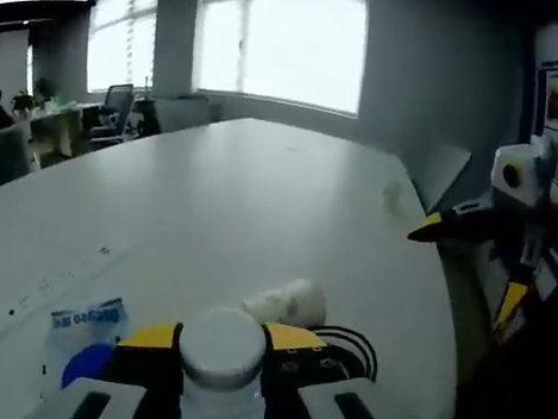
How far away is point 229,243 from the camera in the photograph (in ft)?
1.422

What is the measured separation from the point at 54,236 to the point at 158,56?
10.571 ft

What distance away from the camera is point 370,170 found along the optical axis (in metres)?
0.946

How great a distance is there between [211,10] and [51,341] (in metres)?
3.185

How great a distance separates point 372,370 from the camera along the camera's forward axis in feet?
0.821

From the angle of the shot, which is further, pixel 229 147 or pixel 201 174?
pixel 229 147

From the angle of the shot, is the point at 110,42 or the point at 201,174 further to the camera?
the point at 110,42

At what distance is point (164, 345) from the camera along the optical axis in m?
0.077

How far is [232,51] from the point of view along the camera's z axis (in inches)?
91.29

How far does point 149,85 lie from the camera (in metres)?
2.844

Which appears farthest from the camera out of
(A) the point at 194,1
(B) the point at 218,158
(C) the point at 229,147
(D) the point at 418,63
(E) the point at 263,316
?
(A) the point at 194,1

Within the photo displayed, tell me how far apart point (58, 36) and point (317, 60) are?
536.9 centimetres

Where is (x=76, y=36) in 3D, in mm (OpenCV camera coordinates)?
(-3585, -3333, 2726)

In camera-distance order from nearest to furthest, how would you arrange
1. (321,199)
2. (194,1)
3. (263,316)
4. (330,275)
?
(263,316), (330,275), (321,199), (194,1)

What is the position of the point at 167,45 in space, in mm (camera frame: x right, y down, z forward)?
(-1321, -2098, 2485)

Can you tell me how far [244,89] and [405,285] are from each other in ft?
8.370

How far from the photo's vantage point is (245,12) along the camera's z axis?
2068 mm

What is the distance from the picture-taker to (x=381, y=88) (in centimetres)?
185.6

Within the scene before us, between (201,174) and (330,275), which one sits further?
(201,174)

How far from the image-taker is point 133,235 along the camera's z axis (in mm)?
404

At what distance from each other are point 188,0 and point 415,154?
9.855ft

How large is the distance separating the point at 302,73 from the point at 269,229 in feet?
7.055

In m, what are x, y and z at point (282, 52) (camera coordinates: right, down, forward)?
(0.096, -1.523, 2.145)
